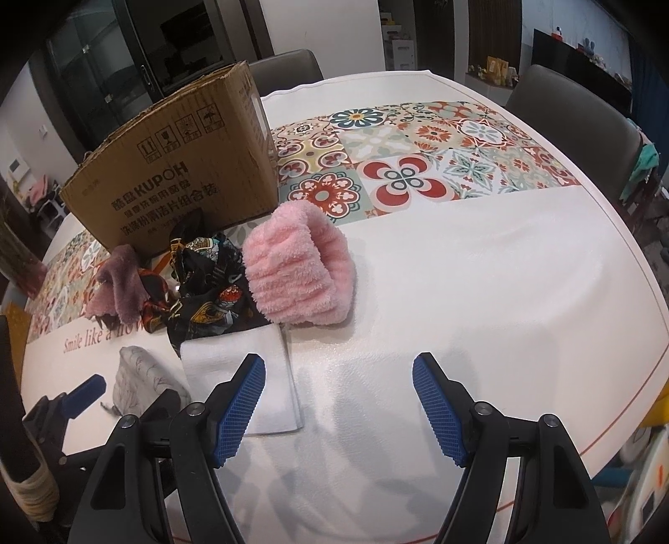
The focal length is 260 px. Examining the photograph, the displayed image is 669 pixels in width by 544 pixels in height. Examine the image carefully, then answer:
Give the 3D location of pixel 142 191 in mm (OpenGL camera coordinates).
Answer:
(-193, 96, -186)

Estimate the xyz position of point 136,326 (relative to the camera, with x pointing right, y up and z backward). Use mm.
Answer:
(-225, -42, -220)

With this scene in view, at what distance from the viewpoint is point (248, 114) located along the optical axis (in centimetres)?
18.3

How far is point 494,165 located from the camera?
26.4 cm

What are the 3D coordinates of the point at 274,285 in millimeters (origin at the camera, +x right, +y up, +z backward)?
(-40, 2, -160)

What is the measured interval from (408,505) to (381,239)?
0.21 meters

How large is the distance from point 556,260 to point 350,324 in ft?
0.69

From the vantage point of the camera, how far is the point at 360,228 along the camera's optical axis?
0.766 feet

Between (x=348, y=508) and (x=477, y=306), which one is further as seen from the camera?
(x=477, y=306)

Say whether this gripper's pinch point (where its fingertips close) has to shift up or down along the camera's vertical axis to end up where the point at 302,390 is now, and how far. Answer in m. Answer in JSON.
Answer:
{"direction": "down", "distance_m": 0.034}

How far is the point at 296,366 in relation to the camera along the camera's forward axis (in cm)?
17.8

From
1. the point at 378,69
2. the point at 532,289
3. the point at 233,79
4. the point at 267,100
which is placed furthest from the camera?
the point at 378,69

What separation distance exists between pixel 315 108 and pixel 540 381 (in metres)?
0.55

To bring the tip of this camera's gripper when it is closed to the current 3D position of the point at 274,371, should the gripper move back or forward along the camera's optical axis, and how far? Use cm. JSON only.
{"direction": "forward", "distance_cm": 4.3}

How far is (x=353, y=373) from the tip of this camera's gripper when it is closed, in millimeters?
47

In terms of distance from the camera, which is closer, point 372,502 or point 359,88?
point 372,502

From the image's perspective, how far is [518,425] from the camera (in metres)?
0.07

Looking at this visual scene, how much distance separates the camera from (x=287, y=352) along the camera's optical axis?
18.4 cm

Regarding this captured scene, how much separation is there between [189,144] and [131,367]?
0.20 metres

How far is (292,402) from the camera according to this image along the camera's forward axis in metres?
0.16

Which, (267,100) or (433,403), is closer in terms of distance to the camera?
(433,403)

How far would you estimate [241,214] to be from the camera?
25.0 cm

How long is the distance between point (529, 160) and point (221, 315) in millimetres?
430

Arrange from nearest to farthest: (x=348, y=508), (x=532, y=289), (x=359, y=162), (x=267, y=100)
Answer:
(x=348, y=508)
(x=532, y=289)
(x=359, y=162)
(x=267, y=100)

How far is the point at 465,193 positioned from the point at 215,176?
253 mm

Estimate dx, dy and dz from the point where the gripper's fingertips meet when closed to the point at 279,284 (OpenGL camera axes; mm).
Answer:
(-38, 39, -30)

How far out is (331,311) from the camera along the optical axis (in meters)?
0.16
